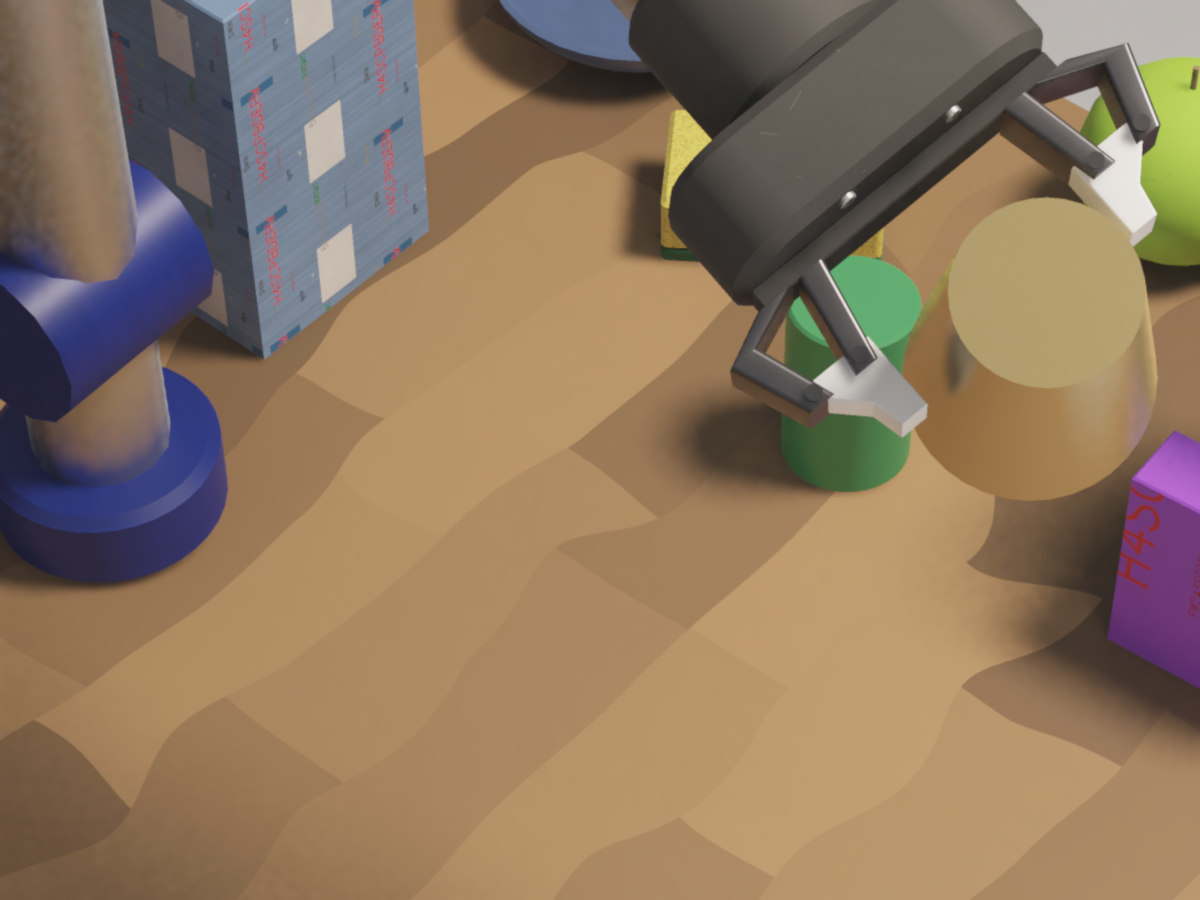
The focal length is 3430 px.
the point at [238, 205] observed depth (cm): 124
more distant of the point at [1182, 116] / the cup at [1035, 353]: point at [1182, 116]
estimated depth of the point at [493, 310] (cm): 132
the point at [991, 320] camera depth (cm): 82
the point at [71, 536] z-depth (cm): 120
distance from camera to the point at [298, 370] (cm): 130
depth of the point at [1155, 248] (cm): 130
